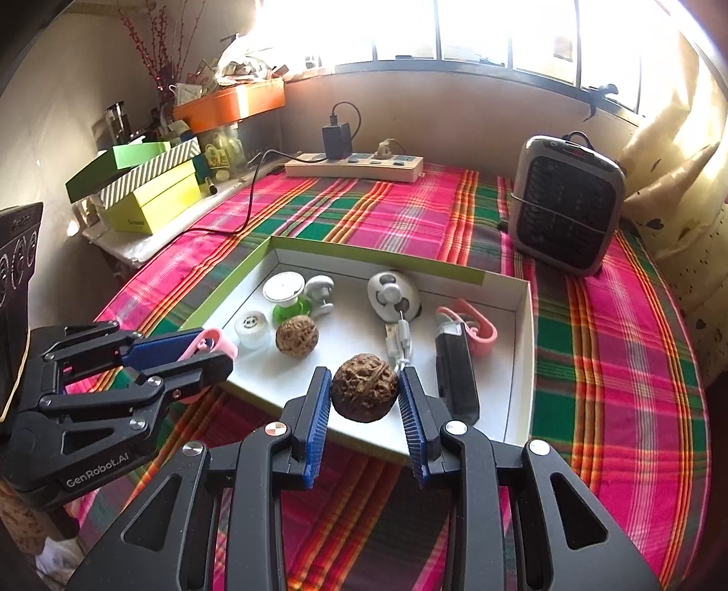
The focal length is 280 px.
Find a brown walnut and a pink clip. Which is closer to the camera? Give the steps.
Brown walnut: at (362, 393), depth ≈ 10.7 cm
Pink clip: at (477, 329), depth ≈ 19.0 cm
Compare the depths: 10.7 < 19.0
Answer: brown walnut
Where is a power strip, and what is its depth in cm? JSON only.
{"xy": [356, 165], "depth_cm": 43.2}
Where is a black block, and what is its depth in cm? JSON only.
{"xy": [455, 378], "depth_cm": 15.2}
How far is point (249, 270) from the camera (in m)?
0.24
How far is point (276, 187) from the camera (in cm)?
46.0
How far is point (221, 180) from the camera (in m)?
0.55
